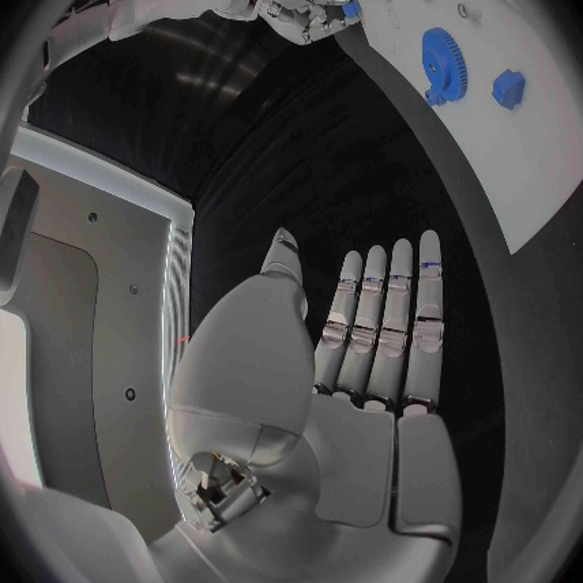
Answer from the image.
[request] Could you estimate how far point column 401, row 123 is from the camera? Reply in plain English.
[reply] Estimated at 1.6 ft.
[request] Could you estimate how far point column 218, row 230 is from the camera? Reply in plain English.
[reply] Estimated at 4.1 ft.
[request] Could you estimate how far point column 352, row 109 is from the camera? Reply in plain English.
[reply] Estimated at 2.1 ft.
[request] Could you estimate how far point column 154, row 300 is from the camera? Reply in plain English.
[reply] Estimated at 4.4 ft.
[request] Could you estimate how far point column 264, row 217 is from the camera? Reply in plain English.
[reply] Estimated at 3.0 ft.
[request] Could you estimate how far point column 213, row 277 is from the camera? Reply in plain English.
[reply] Estimated at 4.0 ft.
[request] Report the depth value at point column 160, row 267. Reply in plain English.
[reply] It's about 4.7 ft away.
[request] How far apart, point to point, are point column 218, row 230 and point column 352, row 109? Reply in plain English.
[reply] The distance is about 3.4 ft.
